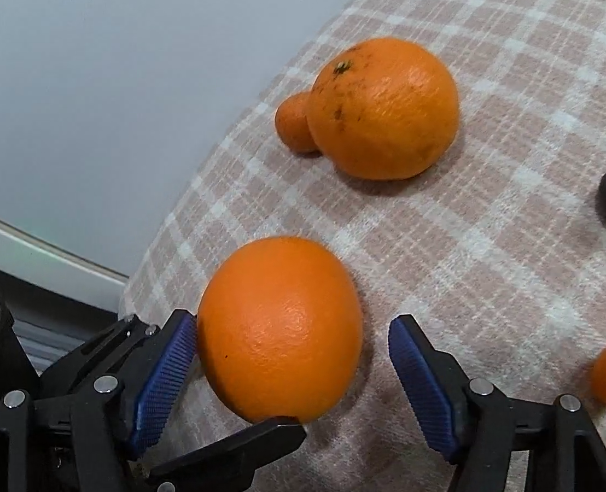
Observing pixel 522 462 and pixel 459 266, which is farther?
pixel 459 266

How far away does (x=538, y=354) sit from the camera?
9.4 cm

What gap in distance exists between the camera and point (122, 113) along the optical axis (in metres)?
0.213

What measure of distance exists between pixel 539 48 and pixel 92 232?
0.357 m

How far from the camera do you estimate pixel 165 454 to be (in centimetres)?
17.1

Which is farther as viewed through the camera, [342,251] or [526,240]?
[342,251]

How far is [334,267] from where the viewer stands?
0.382ft

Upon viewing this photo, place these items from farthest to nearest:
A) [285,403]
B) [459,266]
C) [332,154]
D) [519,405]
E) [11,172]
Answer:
[11,172] → [332,154] → [459,266] → [285,403] → [519,405]

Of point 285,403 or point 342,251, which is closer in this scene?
point 285,403

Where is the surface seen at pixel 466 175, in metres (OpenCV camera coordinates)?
(0.074, -0.031, 0.137)

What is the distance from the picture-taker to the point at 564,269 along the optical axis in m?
0.099

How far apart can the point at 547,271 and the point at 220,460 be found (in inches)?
5.12

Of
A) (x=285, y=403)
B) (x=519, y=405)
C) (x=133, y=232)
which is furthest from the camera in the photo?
(x=133, y=232)

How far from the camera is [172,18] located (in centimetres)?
18.9

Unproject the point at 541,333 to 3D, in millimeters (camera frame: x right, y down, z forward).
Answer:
(86, 33, 96)

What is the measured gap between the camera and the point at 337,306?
0.348ft

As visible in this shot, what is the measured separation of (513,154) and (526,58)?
0.067 metres

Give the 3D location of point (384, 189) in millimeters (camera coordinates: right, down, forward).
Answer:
(40, -27, 158)

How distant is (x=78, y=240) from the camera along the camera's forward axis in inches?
9.93

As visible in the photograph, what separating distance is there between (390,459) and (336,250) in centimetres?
9.7

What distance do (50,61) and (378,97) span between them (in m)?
0.221

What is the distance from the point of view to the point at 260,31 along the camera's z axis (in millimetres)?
230

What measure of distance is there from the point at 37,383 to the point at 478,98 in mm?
275
